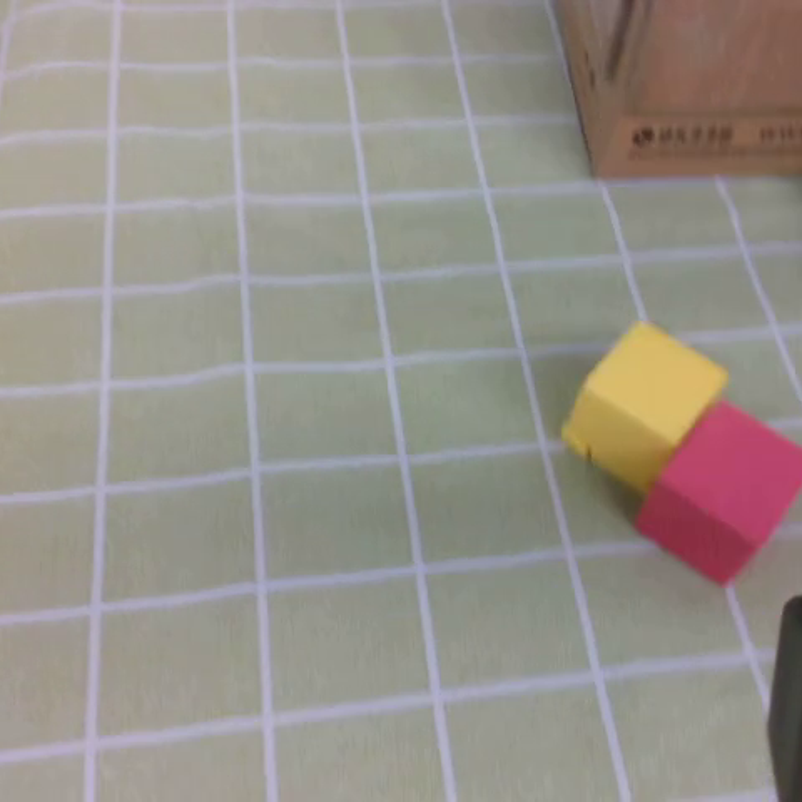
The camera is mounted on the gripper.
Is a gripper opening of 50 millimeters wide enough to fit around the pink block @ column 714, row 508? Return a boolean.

true

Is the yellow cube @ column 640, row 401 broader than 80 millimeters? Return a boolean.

false

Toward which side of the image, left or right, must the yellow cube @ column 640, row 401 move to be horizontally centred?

left

